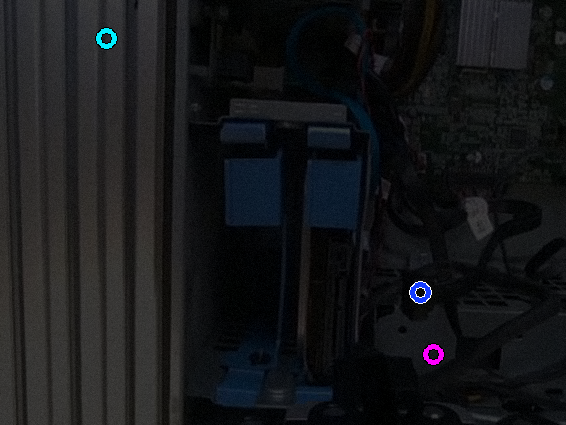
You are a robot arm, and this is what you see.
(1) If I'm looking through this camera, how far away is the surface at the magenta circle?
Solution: 26.2 centimetres
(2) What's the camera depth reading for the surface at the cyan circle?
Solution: 35.8 centimetres
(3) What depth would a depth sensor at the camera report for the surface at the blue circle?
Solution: 16.7 centimetres
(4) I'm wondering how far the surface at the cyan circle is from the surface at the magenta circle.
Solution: 28.8 centimetres
